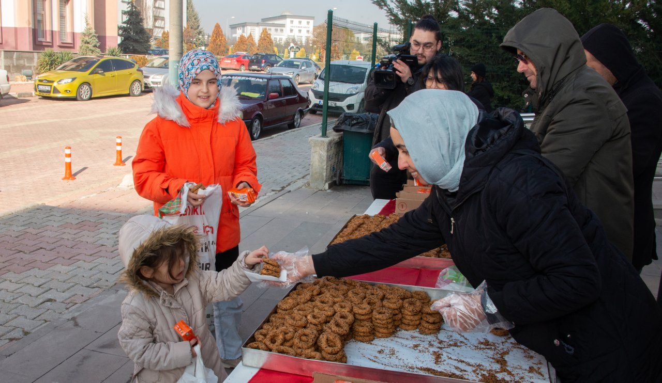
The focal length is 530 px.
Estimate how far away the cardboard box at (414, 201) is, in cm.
429.3
